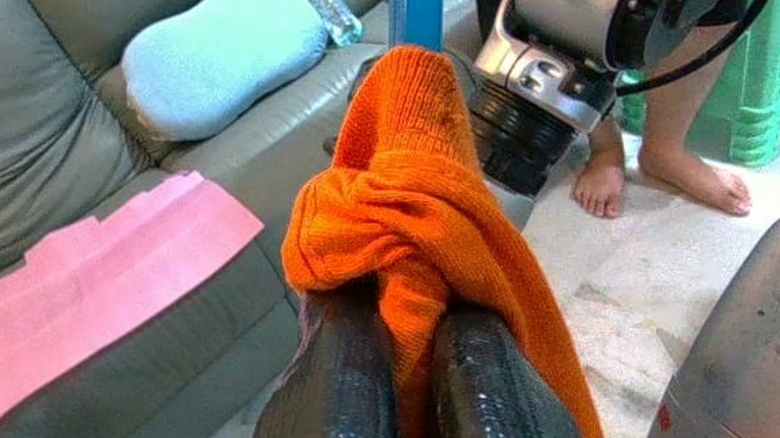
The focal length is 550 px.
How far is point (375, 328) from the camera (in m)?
0.075
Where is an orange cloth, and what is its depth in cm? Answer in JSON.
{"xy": [404, 212], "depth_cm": 7.9}
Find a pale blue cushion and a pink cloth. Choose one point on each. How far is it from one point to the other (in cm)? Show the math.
Pale blue cushion: pixel (196, 70), depth ~ 110.7 cm
Pink cloth: pixel (97, 278), depth ~ 90.7 cm
Gap across the image ~ 42.9 cm
Depth gap = 110.7 - 90.7 = 20.0 cm
Distance = sqrt(gap across the image**2 + depth gap**2) = sqrt(42.9**2 + 20.0**2) = 47.3 cm
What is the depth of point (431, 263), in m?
0.079
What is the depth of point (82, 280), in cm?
91.1
